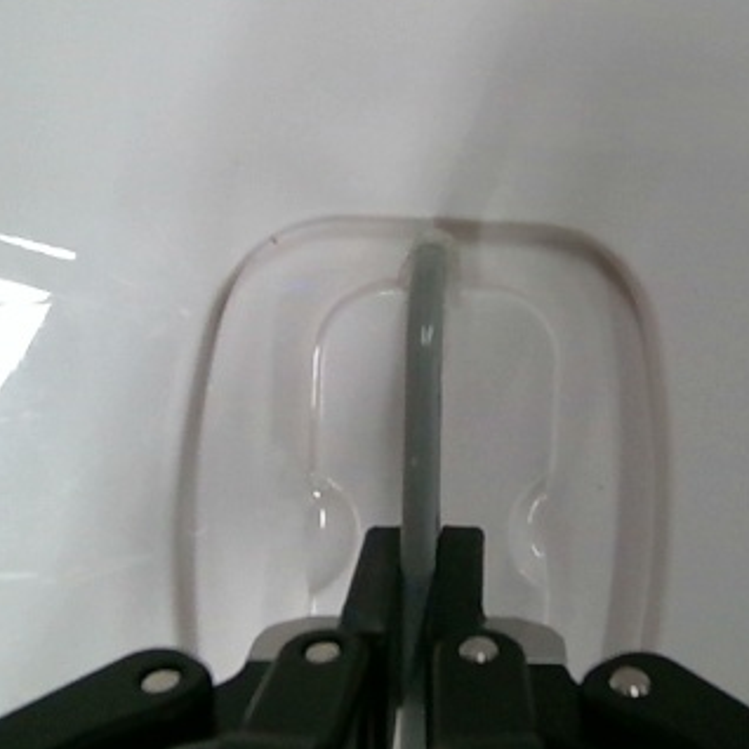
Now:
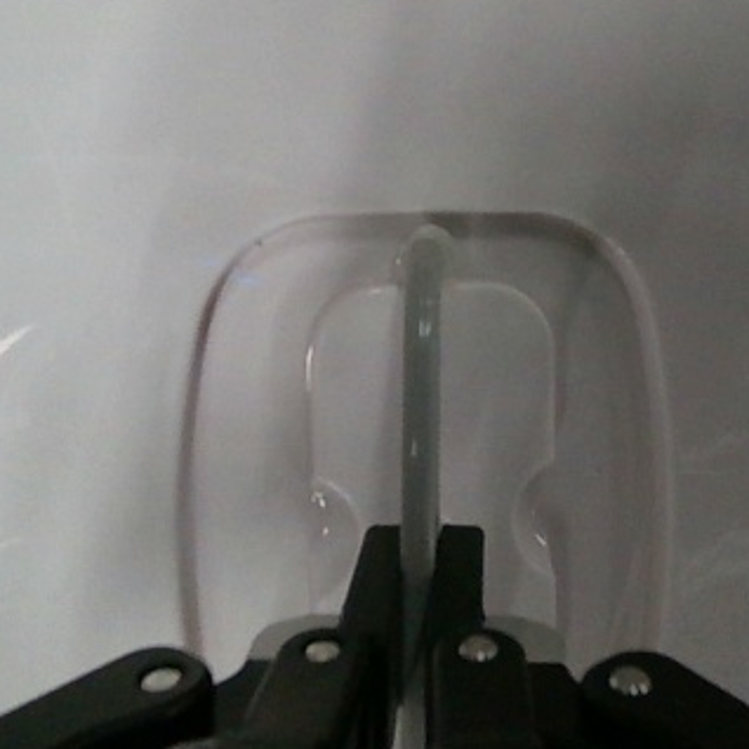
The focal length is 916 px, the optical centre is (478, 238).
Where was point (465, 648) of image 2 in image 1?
on the gripper
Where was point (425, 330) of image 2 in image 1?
moved
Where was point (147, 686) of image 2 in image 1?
on the gripper
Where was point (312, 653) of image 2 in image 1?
on the gripper
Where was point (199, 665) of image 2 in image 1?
on the gripper
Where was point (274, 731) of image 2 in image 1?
on the gripper
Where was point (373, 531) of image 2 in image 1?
on the gripper
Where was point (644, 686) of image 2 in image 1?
on the gripper
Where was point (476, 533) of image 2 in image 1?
on the gripper
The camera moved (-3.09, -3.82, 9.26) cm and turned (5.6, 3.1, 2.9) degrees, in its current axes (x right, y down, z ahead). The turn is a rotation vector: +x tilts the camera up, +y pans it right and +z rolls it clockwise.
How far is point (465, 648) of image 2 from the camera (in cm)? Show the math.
Match in image 1: it moves with the camera, so can't triangulate
Depth ≈ 11.7 cm
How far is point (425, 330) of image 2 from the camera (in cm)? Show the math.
Match in image 1: it moved, so can't triangulate
Depth ≈ 17.2 cm
